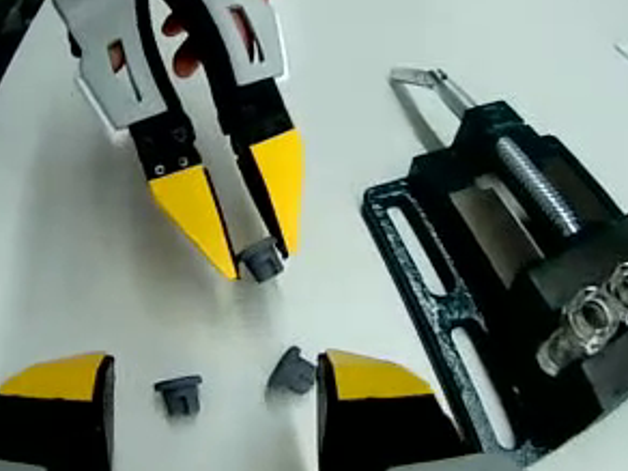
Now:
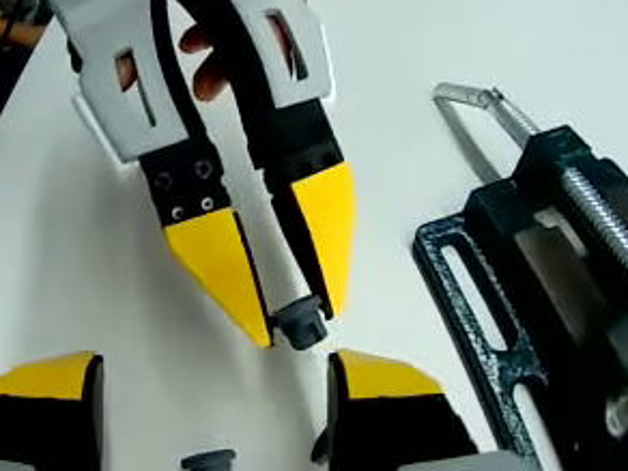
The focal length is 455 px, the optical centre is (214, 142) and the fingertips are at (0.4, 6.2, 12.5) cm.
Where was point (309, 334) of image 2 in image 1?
[267, 268]
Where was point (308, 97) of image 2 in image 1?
[265, 77]
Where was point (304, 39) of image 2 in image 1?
[261, 29]
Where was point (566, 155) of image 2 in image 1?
[499, 125]
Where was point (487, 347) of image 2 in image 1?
[426, 291]
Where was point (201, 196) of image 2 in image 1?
[178, 156]
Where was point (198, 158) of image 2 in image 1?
[175, 126]
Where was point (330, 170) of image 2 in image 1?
[282, 135]
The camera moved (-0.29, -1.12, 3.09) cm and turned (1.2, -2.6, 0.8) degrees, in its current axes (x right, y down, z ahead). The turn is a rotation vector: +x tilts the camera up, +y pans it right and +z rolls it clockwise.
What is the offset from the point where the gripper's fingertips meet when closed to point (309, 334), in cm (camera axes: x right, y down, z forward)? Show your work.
In image 1: (267, 268)
Lens distortion: too large to triangulate
Estimated depth ≈ 13.1 cm
Right of the camera ≈ 3.0 cm
Down from the camera ≈ 6.0 cm
Offset = (right, down, depth) − fingertips = (3.0, 6.0, 13.1) − (0.4, 6.2, 12.5) = (2.6, -0.2, 0.6) cm
Between the fingers? maybe
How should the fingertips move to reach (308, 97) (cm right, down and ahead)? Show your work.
In image 1: (265, 77)
Lens distortion: small
Corrected for the turn = (265, 77) rotated by (-1.2, 2.6, -0.8) degrees = (285, 85)
Disparity in x = 285 − 308 = -23 px
Pixels from centre = 285 − 214 = 71 px
Depth = (focal length × move right − pixels from centre × move ahead) ÷ disparity = (455 × (-0.29) − 71 × 3.09) ÷ (-23) = (-131.95 − 219.39) ÷ (-23) = -351.34 ÷ (-23) = 15.3 cm
Right of the camera = (x − centre x) × depth ÷ focal length = (308 − 214) × 15.3 ÷ 455 = 3.2 cm
Down from the camera = (y − centre y) × depth ÷ focal length = (97 − 142) × 15.3 ÷ 455 = -1.5 cm
Offset = (right, down, depth) − fingertips = (3.2, -1.5, 15.3) − (0.4, 6.2, 12.5) = (2.8, -7.7, 2.8) cm
Between the fingers? no
